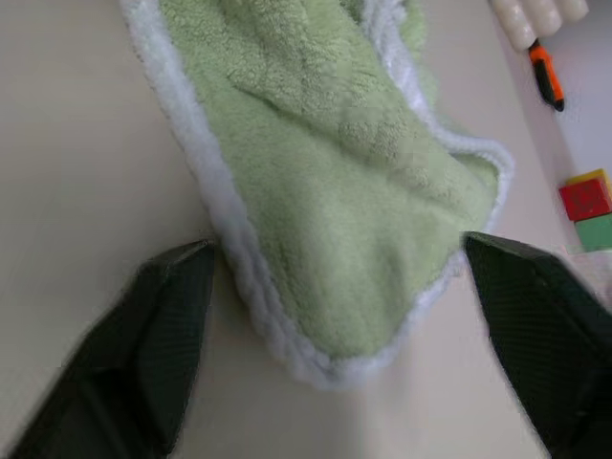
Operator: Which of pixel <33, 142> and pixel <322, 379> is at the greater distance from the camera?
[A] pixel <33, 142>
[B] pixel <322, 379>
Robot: [B]
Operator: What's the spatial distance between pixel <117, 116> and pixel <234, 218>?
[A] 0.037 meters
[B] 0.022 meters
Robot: [A]
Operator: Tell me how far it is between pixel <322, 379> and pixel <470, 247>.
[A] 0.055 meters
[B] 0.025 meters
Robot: [A]
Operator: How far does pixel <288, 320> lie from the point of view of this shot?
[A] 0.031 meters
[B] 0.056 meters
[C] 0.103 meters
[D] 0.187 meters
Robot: [C]
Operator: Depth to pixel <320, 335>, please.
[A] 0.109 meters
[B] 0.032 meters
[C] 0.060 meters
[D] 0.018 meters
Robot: [A]
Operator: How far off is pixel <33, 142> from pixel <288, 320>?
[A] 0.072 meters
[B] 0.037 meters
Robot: [A]
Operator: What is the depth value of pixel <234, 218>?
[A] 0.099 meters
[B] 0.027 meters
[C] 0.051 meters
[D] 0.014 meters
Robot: [A]
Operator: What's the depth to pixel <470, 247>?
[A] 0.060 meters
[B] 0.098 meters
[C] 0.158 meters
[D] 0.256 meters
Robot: [B]
